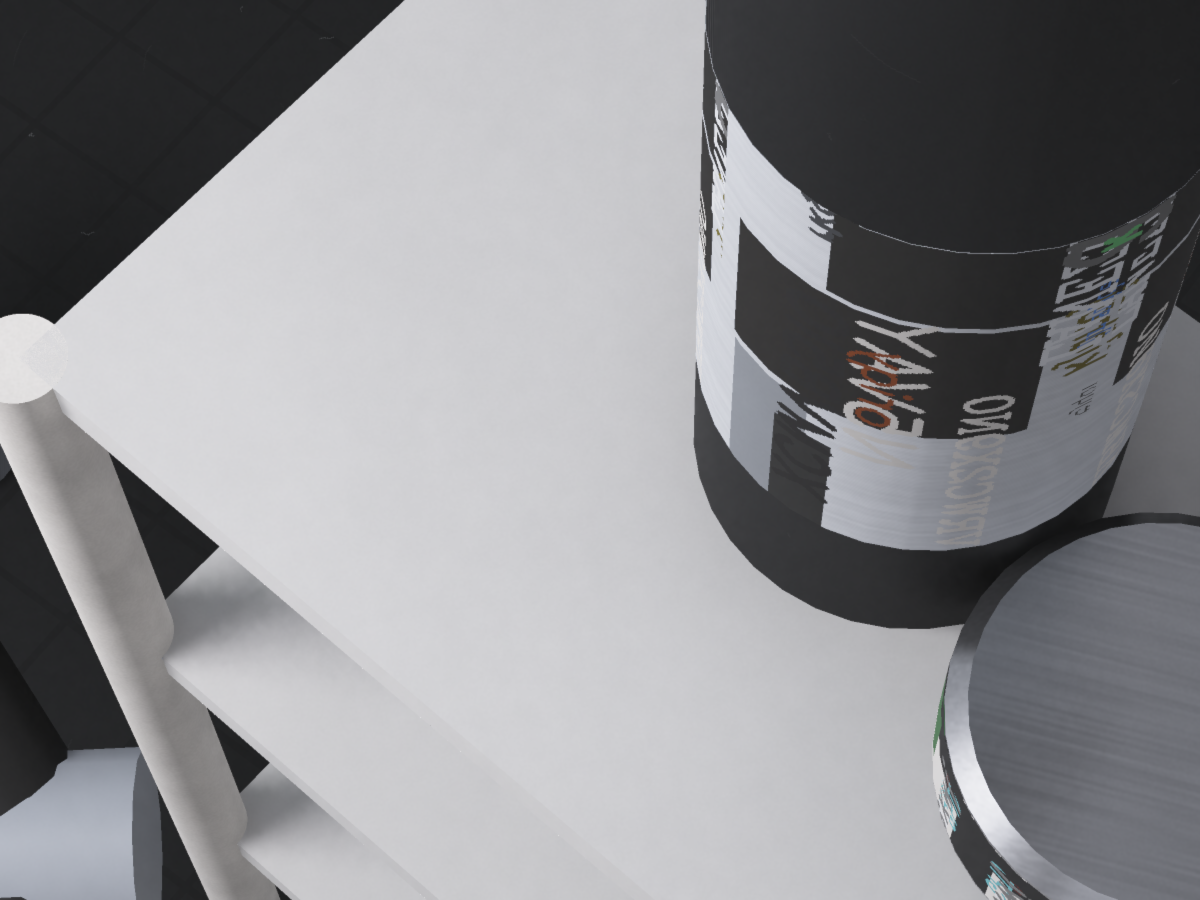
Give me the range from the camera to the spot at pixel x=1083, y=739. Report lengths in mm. 554
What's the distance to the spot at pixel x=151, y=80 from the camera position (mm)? 1403
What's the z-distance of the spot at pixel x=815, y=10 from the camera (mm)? 422
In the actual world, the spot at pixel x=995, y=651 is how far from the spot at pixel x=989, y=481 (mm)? 40
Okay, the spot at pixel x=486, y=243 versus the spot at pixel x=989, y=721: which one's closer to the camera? spot at pixel x=989, y=721
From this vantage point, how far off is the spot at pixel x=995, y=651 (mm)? 562
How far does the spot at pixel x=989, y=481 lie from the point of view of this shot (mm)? 539
